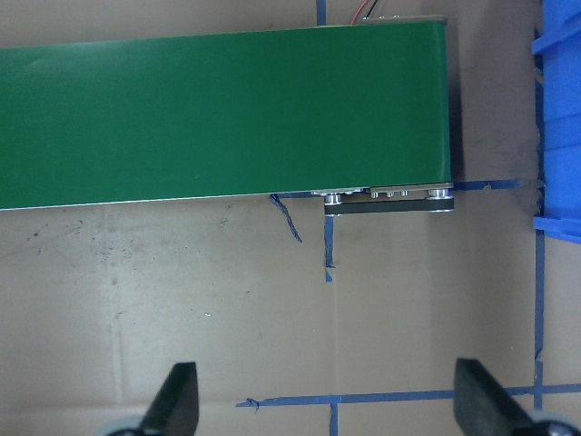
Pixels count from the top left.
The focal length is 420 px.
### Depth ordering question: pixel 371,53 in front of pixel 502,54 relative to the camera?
yes

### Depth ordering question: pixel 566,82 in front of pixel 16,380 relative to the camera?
yes

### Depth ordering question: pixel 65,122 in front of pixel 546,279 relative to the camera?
yes

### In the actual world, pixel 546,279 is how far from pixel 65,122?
about 0.53 m

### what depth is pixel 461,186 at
about 0.47 m

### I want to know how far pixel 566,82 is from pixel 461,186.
about 0.14 m

